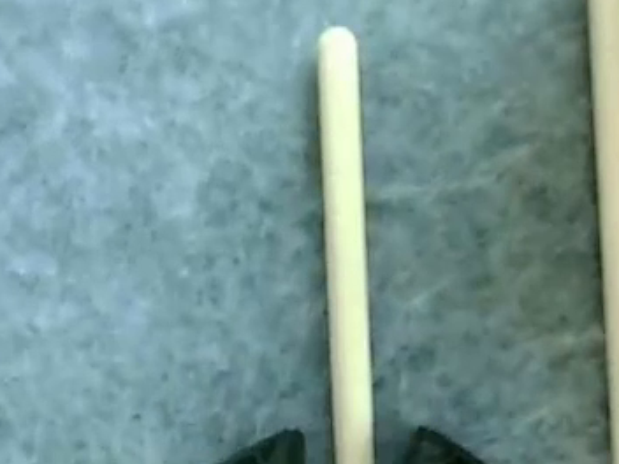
<question>Tell me the distance between the surface at (x=310, y=9) and the surface at (x=553, y=106). Tell me briefly.</question>
<answer>3.9 cm</answer>
<question>What's the distance from my viewpoint to the surface at (x=553, y=106)? Tell me briefly.</question>
<answer>Estimated at 12.1 cm.</answer>
<question>For this image, determine the depth of the surface at (x=556, y=173). Tell me briefly.</question>
<answer>Looks like 12.0 cm.</answer>
<question>what depth is the surface at (x=561, y=429) at
Tell me briefly.</question>
<answer>It's roughly 11.9 cm from the lens.</answer>
<question>Determine the distance from the surface at (x=134, y=449) to the surface at (x=218, y=438). Tell me briefly.</question>
<answer>Just about 1.2 cm.</answer>
<question>Along the viewing direction, how far away is the surface at (x=218, y=438)? Tell me briefly.</question>
<answer>Looks like 11.8 cm.</answer>
<question>At what distance from the camera does the surface at (x=519, y=72) appear? Tell me briefly.</question>
<answer>Maybe 12.1 cm.</answer>
